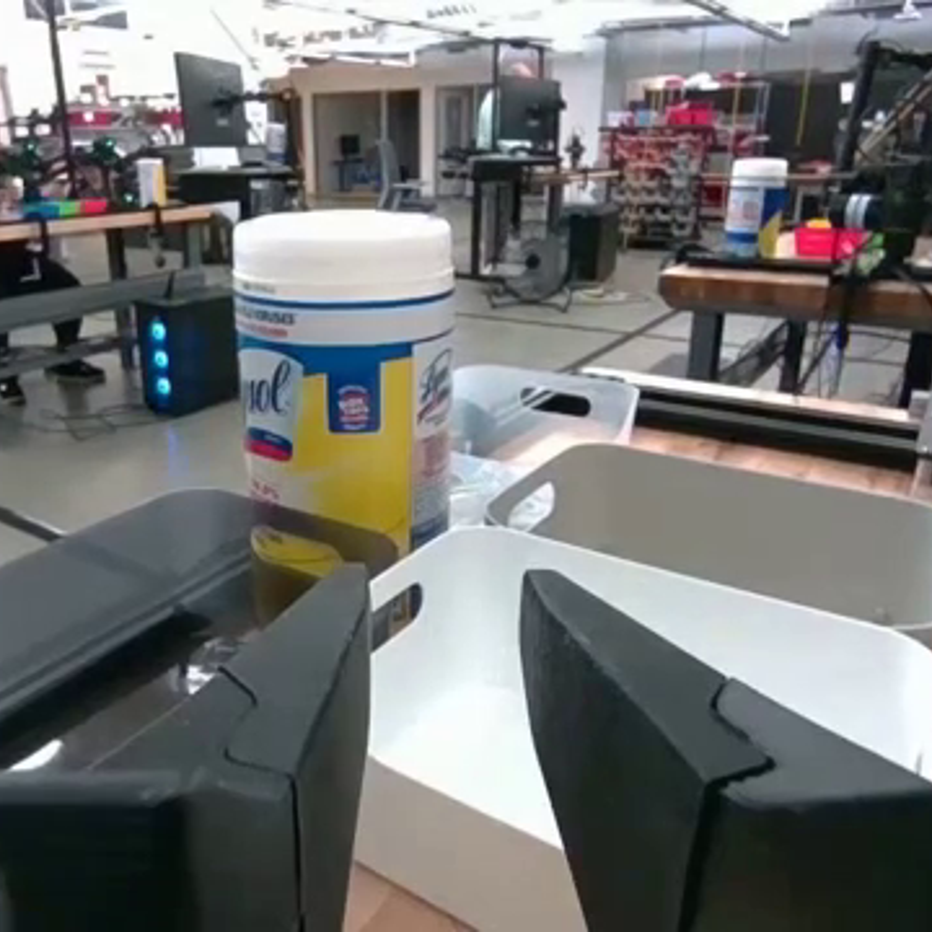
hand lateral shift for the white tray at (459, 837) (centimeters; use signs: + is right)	1.4
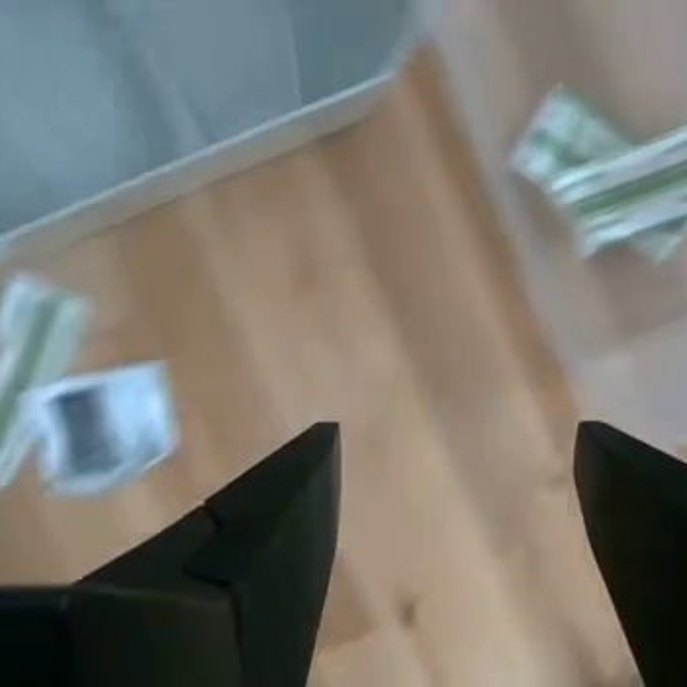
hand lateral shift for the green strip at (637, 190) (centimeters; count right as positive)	7.9
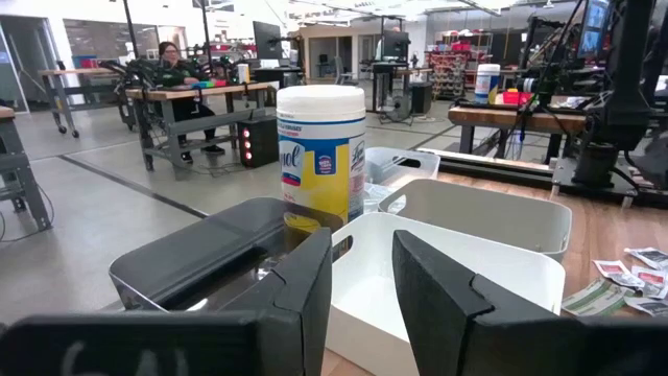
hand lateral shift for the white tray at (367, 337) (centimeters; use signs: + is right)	1.4
